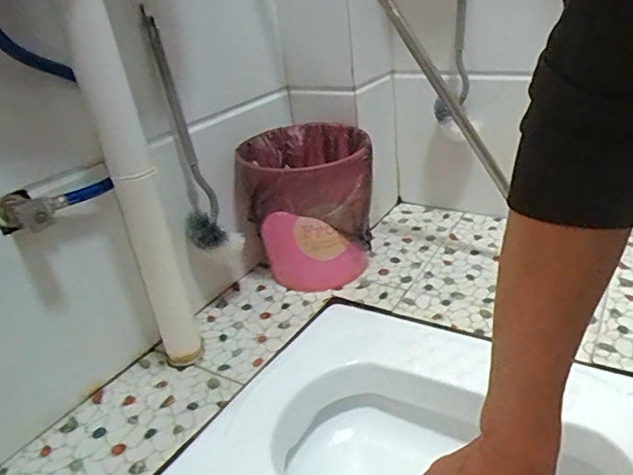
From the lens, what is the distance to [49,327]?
0.707 metres

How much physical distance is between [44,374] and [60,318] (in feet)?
0.244

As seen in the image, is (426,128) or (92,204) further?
(426,128)

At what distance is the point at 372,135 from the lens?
103.3 centimetres

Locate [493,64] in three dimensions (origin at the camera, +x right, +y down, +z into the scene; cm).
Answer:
(31.8, -31.0, 93.0)

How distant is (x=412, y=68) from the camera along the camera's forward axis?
1.038m

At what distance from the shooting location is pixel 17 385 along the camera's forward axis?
2.266 ft

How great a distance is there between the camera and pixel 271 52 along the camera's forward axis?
1128mm

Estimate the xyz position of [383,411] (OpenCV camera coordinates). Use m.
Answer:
(0.099, 0.255, 0.772)

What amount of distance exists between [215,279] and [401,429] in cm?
42.2

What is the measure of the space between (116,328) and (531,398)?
612 mm

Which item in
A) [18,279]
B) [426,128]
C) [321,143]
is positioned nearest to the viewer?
[18,279]

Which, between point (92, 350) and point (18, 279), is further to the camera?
point (92, 350)

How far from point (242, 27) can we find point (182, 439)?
74.4 centimetres

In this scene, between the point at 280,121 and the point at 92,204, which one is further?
the point at 280,121

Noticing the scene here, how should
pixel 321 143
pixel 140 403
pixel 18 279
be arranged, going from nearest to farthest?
pixel 18 279, pixel 140 403, pixel 321 143

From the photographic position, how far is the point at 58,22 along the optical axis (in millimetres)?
693

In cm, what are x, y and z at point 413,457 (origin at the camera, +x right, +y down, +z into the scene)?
(13.3, 30.1, 71.6)

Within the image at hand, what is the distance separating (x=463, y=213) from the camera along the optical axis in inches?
42.49

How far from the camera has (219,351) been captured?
80.6cm

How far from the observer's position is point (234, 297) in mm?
922

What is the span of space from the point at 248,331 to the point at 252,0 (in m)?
0.607

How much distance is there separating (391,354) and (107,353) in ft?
1.328
